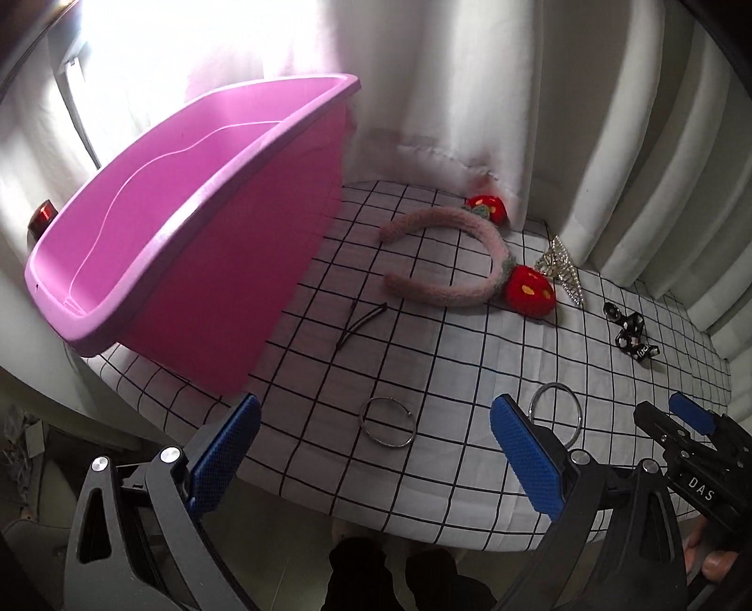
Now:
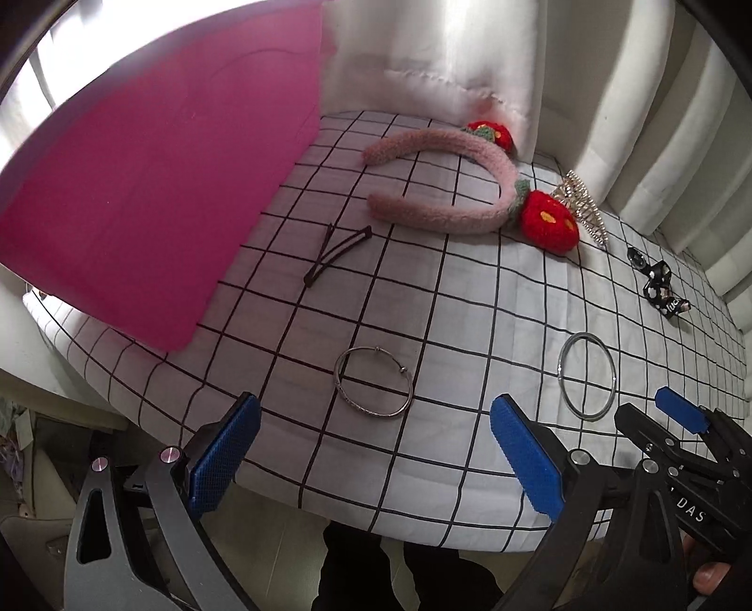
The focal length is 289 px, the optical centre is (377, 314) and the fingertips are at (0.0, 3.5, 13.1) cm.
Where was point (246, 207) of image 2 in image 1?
[287, 281]
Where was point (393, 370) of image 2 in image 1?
[402, 414]
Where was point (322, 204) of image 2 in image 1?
[347, 278]
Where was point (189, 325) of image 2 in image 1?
[241, 375]
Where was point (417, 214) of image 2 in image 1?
[422, 293]
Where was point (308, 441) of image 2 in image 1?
[340, 464]
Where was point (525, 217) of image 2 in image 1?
[509, 291]
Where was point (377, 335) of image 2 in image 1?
[390, 388]
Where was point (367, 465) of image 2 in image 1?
[382, 482]
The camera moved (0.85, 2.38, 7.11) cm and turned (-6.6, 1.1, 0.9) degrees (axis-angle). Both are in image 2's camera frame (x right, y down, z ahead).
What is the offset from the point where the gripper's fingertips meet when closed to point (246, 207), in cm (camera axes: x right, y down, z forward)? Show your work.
Same point in image 1: (287, 281)
Lens distortion: too large to triangulate
Depth ~ 21.0 cm
Right of the camera ~ -10.9 cm
Down from the camera ~ -8.9 cm
Offset = (right, down, depth) - fingertips = (-10.9, -8.9, 21.0) - (0.0, 3.5, 13.1) = (-10.9, -12.4, 7.9) cm
Between the fingers? no
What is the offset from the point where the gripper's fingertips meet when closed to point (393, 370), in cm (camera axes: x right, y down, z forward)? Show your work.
Same point in image 1: (402, 414)
Lens distortion: small
With the camera's turn undone = (402, 414) rotated by (6.6, -1.1, -0.9) degrees = (397, 378)
Shift in y = 378 - 370 = 8 px, too small to triangulate
Depth ~ 18.8 cm
Right of the camera = (x - centre x) * depth / focal length = (393 - 377) * 18.8 / 289 = 1.0 cm
Down from the camera = (y - centre y) * depth / focal length = (370 - 314) * 18.8 / 289 = 3.6 cm
Offset = (right, down, depth) - fingertips = (1.0, 3.6, 18.8) - (0.0, 3.5, 13.1) = (1.0, 0.1, 5.7) cm
Between the fingers? no
